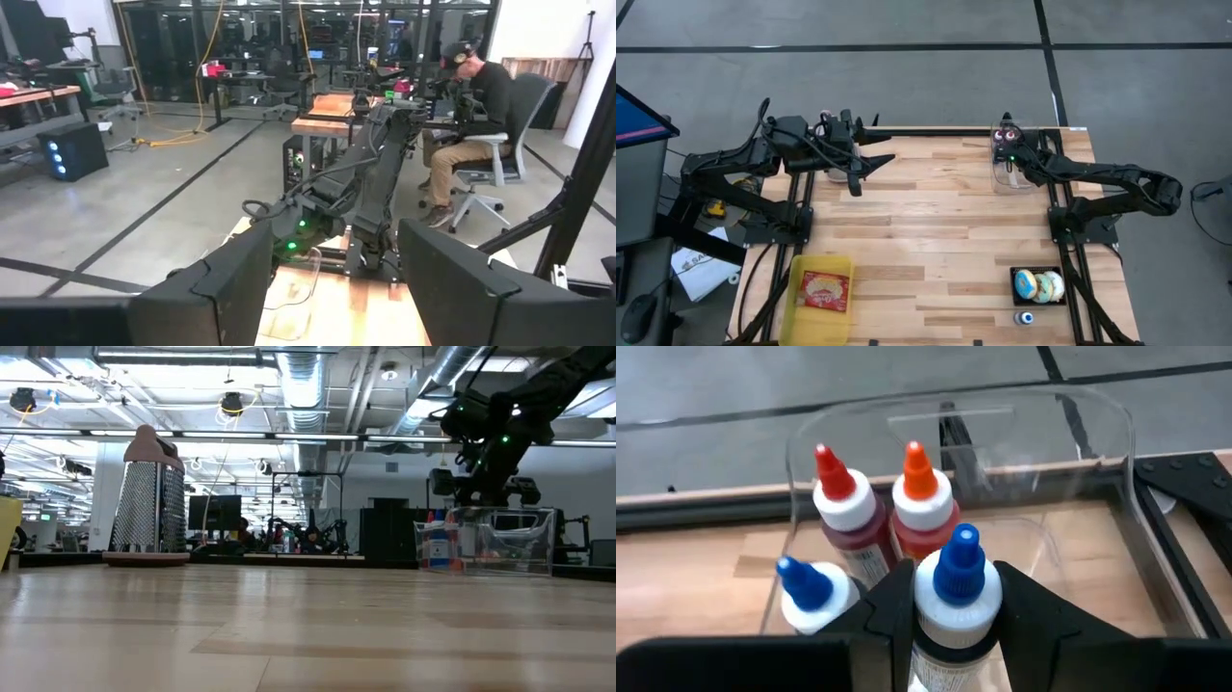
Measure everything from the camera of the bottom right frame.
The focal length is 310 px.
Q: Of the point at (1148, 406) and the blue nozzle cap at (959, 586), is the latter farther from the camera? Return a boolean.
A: False
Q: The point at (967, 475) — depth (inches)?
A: Approximately 9.5 in.
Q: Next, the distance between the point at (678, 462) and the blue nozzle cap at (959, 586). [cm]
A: Approximately 205.8 cm.
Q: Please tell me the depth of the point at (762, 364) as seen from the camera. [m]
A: Approximately 2.146 m.
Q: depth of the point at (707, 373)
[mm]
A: Approximately 2136 mm.
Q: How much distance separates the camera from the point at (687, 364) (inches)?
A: Approximately 87.8 in.
